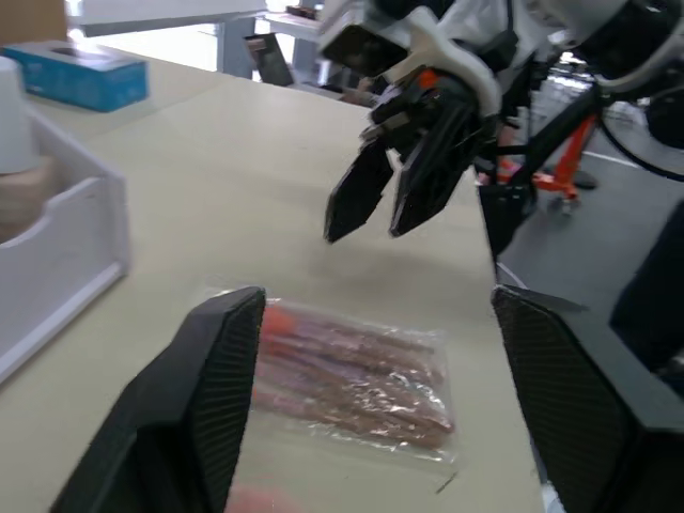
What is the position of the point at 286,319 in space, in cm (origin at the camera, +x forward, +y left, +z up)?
(24.3, 2.9, -3.7)

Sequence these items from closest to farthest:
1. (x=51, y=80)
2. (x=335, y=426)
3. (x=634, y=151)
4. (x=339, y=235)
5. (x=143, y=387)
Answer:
(x=143, y=387), (x=335, y=426), (x=339, y=235), (x=634, y=151), (x=51, y=80)

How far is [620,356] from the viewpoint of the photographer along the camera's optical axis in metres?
0.063

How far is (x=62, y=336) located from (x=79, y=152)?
95 mm

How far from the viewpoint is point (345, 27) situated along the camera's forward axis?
22.6 cm

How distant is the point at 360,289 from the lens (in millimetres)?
279

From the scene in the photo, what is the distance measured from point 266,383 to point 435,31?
21.0 cm

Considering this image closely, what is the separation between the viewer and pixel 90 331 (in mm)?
218

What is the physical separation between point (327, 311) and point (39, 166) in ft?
0.546

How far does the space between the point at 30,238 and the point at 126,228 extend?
0.204 ft

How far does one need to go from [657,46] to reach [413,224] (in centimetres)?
20.8

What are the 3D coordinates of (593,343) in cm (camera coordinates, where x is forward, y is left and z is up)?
(6.6, -4.1, -1.4)

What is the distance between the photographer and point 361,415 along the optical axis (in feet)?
0.655

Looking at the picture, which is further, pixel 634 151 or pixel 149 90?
pixel 149 90

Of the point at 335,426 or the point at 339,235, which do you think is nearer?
the point at 335,426

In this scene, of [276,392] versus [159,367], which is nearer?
[159,367]

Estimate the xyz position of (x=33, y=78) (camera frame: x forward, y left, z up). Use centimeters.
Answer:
(45.8, 33.2, 19.2)

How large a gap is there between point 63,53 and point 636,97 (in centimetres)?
56.1

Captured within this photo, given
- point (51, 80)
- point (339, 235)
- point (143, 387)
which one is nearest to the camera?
point (143, 387)

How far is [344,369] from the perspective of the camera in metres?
0.220

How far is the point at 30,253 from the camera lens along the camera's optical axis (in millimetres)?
185

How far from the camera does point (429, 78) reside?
0.237 m

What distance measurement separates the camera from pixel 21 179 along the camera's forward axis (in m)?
0.193
